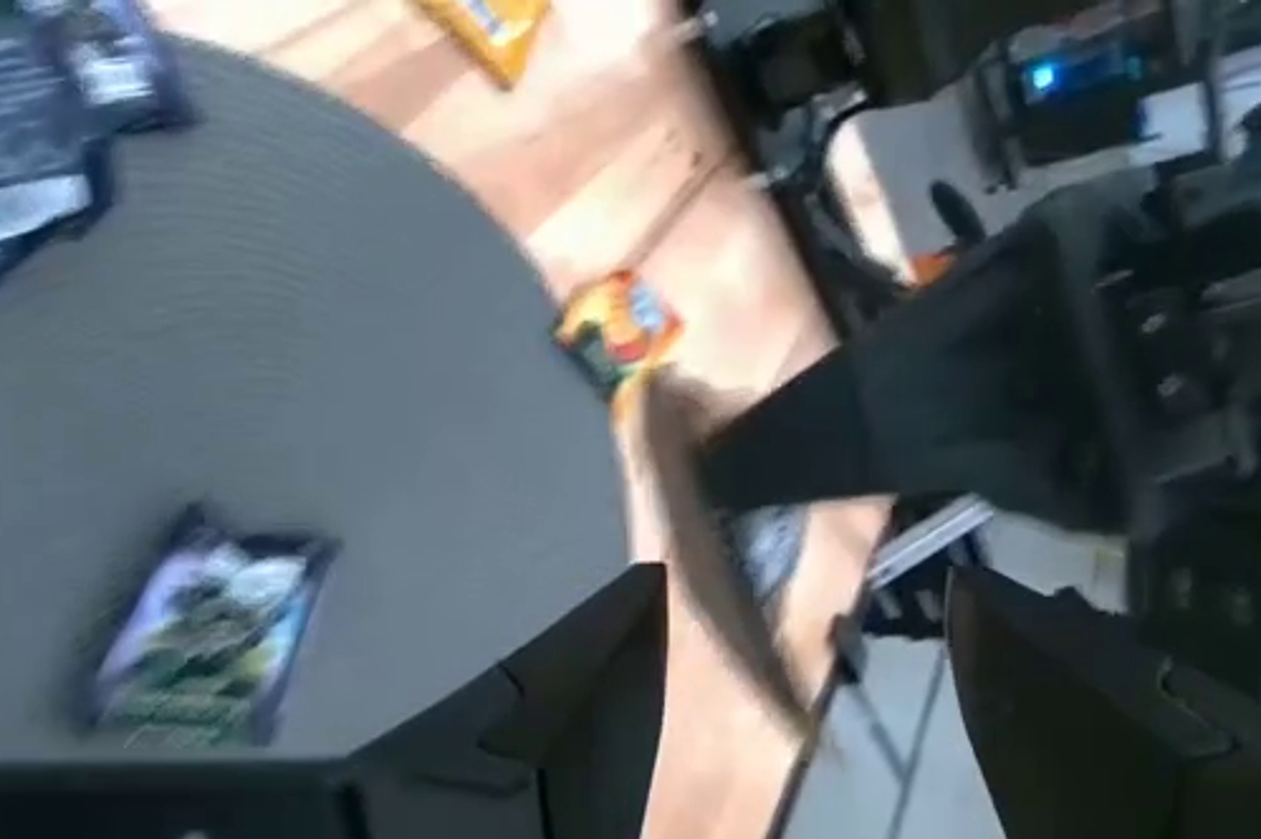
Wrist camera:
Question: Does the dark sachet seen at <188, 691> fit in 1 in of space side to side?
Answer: No

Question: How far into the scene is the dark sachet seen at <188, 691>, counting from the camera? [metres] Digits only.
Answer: 0.262

